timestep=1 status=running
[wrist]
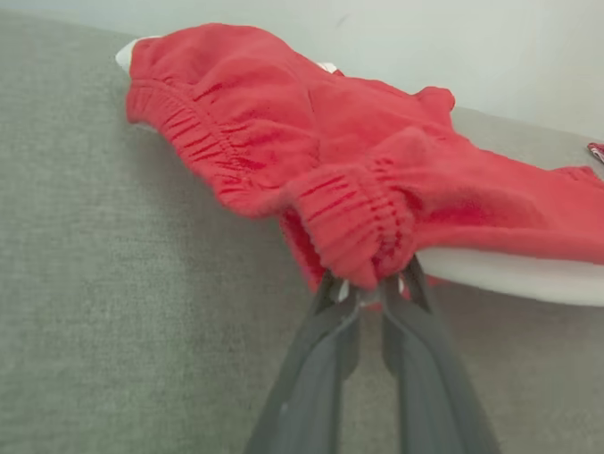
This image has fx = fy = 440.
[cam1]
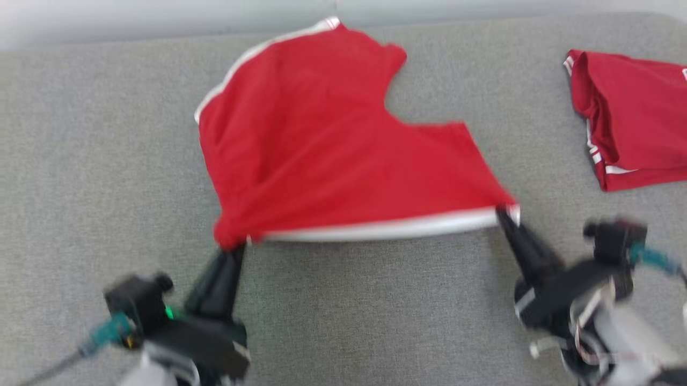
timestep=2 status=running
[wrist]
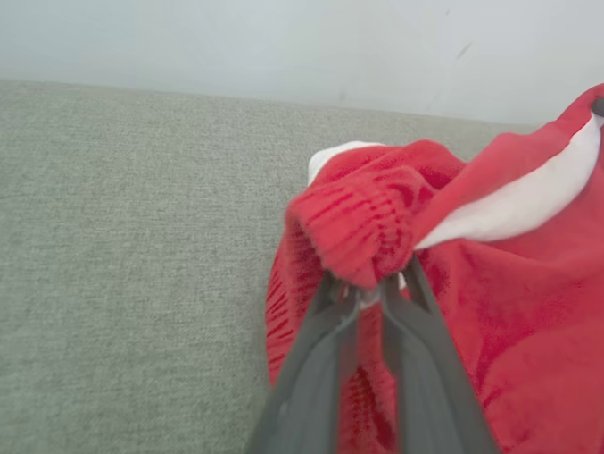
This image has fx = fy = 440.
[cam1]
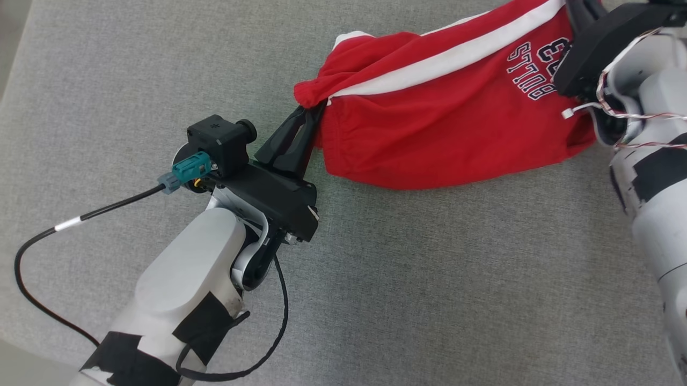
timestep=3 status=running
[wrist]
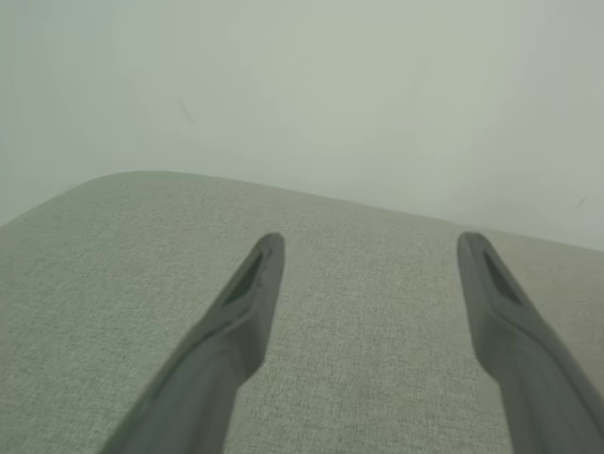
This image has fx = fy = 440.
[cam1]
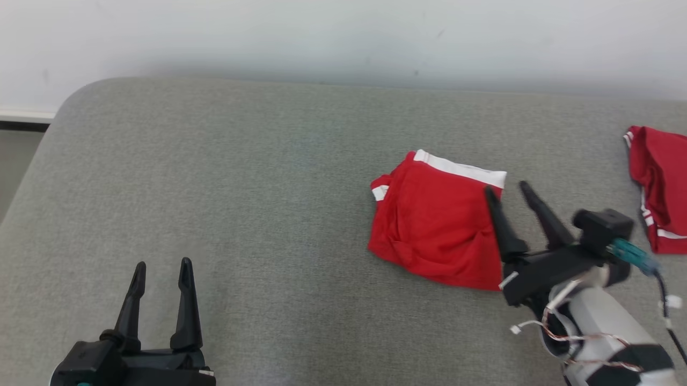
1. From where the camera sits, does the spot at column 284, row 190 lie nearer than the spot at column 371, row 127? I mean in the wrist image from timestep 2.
Yes.
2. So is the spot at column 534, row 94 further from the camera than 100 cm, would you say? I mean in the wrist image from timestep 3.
No.
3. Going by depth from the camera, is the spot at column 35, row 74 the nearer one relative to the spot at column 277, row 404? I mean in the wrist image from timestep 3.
No.
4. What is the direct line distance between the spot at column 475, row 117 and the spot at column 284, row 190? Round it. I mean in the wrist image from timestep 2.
Estimated: 36 cm.
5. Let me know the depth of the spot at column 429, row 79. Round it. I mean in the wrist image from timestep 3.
Maybe 54 cm.
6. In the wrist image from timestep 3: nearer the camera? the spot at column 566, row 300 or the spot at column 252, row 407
The spot at column 252, row 407 sits closer.
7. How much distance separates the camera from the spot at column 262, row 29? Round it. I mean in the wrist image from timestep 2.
Roughly 39 cm.
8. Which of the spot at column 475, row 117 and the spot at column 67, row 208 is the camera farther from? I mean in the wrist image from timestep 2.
The spot at column 475, row 117 is deeper.
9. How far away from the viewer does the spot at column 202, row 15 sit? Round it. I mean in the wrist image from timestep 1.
It's about 46 cm away.
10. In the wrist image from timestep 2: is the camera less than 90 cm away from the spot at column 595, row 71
Yes.
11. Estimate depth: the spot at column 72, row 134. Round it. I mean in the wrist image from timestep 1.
Close to 21 cm.
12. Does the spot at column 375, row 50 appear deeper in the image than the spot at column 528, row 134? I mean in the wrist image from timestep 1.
Yes.
